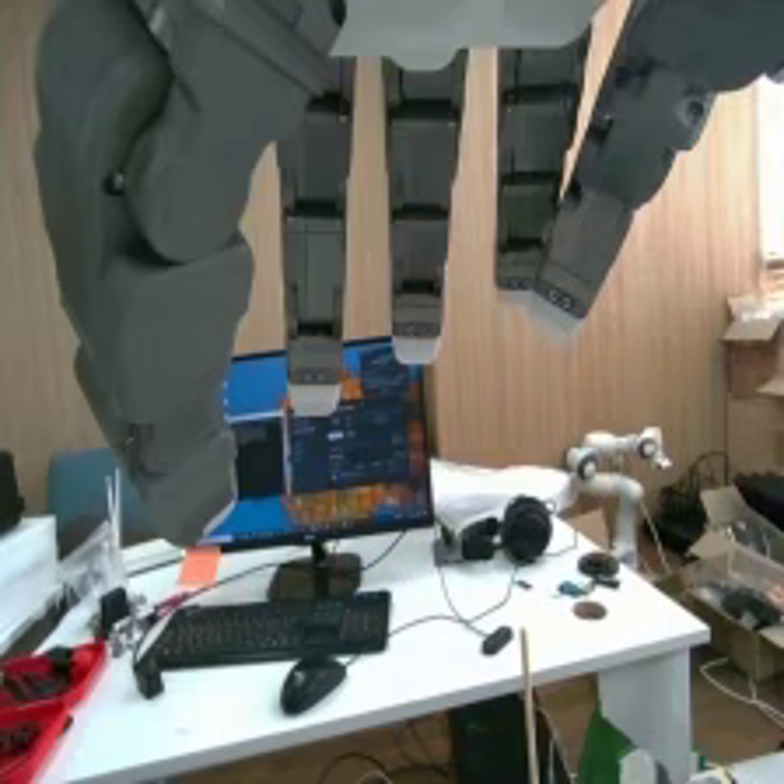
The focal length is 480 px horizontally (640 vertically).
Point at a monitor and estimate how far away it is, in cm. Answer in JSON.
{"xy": [362, 470], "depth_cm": 105.7}
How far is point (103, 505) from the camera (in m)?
2.354
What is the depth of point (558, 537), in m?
1.150
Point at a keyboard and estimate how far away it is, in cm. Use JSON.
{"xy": [218, 635], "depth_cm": 89.0}
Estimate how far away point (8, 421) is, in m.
2.489
